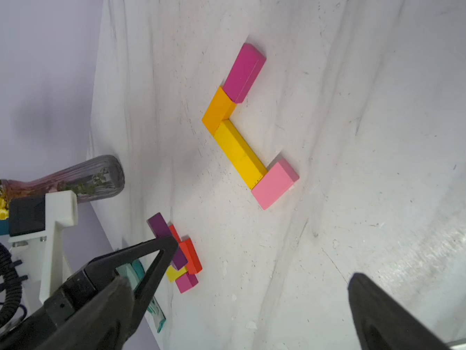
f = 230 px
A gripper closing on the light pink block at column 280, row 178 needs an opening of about 1.1 inches.
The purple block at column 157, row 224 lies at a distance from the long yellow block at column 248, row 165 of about 4.9 inches.
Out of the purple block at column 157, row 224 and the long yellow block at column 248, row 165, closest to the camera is the purple block.
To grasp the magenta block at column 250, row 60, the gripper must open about 1.3 inches.
